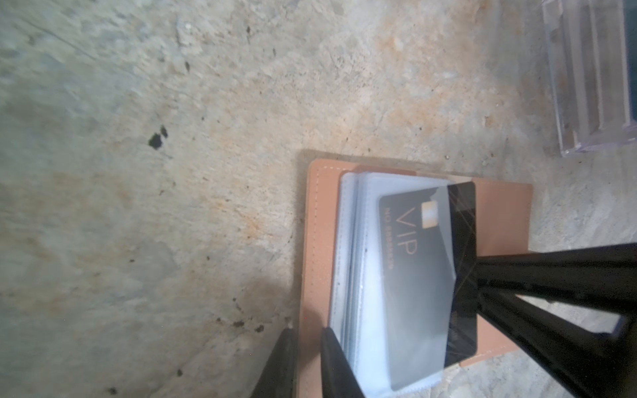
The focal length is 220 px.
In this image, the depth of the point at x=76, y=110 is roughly 6.6 cm.
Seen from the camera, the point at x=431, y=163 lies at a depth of 11.9 cm.
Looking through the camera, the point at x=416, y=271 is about 10.9 cm away.
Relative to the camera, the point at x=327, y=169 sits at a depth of 9.2 cm.
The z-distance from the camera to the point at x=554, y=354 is 9.4 cm.
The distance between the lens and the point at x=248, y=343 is 8.9 cm.
